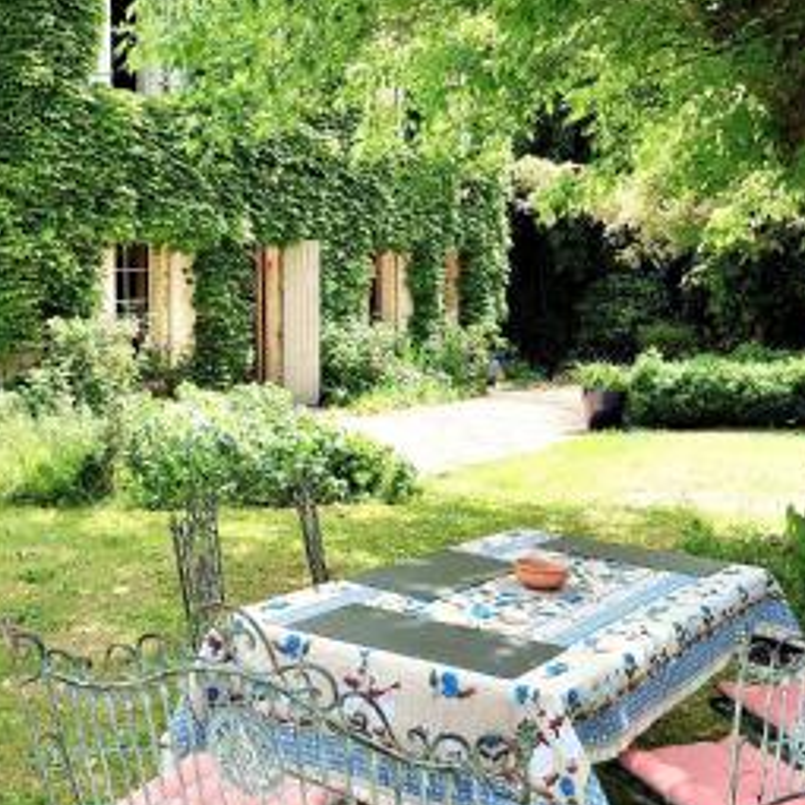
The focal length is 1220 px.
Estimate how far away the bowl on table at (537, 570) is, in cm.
416.4
